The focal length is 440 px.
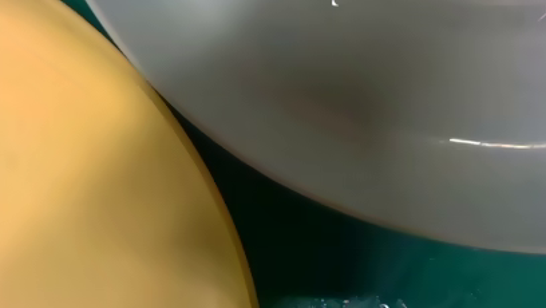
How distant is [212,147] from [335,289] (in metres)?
0.047

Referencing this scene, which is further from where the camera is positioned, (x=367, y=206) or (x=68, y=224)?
(x=68, y=224)

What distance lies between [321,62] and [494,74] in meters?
0.034

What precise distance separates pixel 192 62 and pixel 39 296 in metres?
0.079

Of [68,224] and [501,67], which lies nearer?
[501,67]

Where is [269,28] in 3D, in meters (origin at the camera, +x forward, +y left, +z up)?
(0.093, 0.001, 0.026)

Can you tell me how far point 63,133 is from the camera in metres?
0.106

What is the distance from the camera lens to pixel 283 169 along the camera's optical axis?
93 mm

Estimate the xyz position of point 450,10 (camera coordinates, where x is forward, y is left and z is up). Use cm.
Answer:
(8.9, -3.5, 2.8)

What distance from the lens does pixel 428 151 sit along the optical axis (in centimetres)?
9.0

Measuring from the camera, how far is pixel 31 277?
4.50 inches

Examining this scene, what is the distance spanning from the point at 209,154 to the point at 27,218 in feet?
0.177

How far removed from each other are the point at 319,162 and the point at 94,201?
58 millimetres

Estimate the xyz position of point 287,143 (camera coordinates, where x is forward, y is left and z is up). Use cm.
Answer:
(9.3, -0.3, 0.2)

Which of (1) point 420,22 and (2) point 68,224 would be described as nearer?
(1) point 420,22

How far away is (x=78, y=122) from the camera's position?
105 mm

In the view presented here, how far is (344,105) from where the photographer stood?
3.67 inches

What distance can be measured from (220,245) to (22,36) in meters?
0.069

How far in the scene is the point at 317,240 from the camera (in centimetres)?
10.7

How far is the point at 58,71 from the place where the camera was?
0.103 metres

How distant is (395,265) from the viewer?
0.105 m
